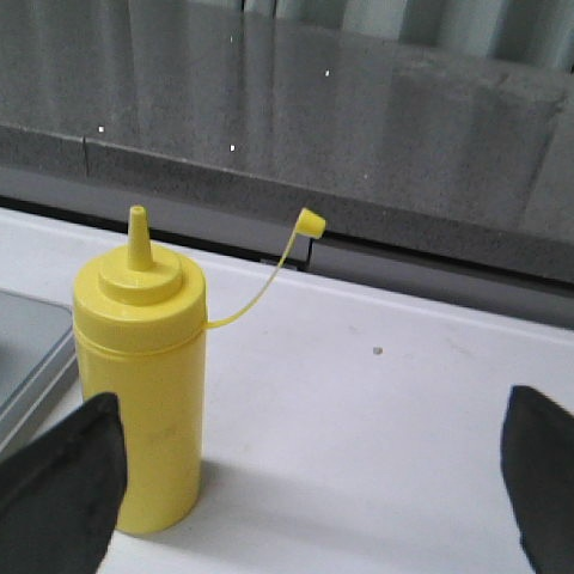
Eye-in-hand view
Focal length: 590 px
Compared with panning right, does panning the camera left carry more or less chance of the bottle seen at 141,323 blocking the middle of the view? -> more
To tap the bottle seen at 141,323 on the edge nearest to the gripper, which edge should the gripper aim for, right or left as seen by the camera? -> right
